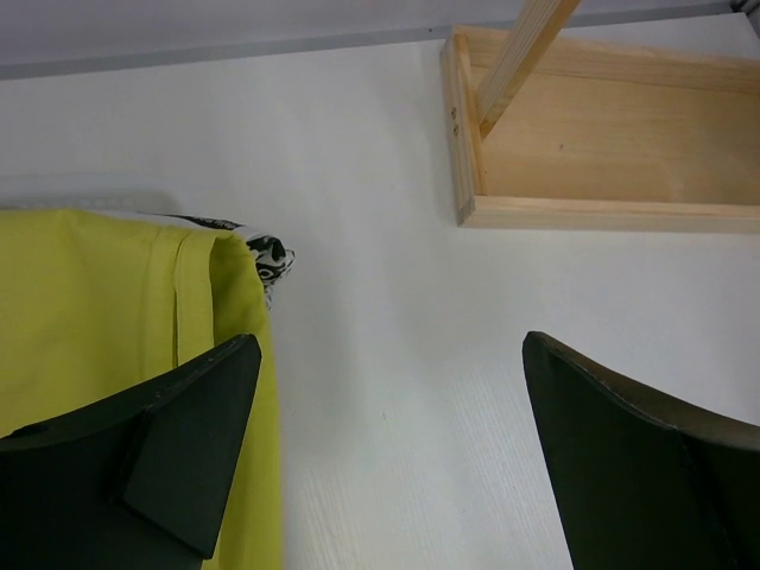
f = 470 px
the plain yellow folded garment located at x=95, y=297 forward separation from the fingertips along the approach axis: 5.8 cm
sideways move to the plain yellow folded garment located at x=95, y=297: 14.4 cm to the left
